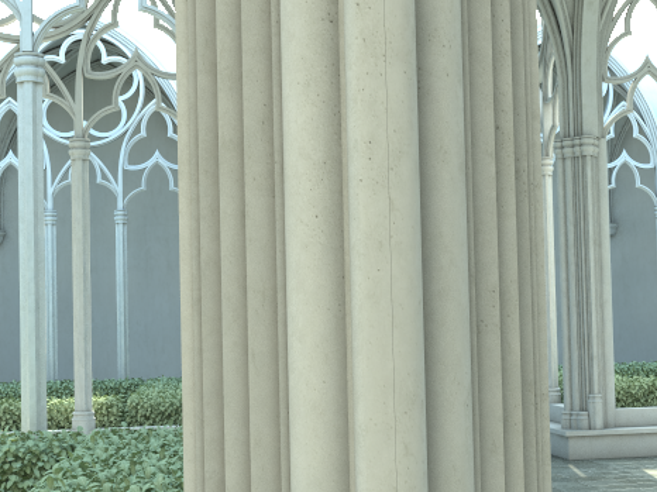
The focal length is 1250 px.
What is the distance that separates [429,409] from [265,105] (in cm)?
62

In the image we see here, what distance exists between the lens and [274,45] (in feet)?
7.43

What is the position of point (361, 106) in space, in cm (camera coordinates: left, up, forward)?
(-6, 24, 212)

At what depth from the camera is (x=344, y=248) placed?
7.15 feet

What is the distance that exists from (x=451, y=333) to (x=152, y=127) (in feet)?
86.5

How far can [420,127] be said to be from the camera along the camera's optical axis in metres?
2.21

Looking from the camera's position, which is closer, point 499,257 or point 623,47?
point 499,257

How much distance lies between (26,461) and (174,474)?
3092mm

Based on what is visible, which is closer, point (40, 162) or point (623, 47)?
point (40, 162)

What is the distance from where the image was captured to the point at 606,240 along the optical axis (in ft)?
52.0

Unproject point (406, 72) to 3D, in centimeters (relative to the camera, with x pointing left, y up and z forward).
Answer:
(-13, 29, 213)

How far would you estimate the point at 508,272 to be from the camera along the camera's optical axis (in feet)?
7.68

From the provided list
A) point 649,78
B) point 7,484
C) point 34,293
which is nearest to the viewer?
point 7,484

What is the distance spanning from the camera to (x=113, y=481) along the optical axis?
20.9 ft

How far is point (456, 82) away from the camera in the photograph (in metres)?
2.24

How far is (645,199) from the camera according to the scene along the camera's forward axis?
29.2m

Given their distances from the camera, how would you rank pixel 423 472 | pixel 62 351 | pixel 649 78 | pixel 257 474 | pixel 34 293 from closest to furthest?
pixel 423 472
pixel 257 474
pixel 34 293
pixel 649 78
pixel 62 351

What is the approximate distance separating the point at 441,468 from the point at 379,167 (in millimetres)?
537

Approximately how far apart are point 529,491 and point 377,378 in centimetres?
48

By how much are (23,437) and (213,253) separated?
8.39m

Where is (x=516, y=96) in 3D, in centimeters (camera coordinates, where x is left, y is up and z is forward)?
(-37, 29, 241)

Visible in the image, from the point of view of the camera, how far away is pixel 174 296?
27.9m

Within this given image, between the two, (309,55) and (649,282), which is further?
(649,282)
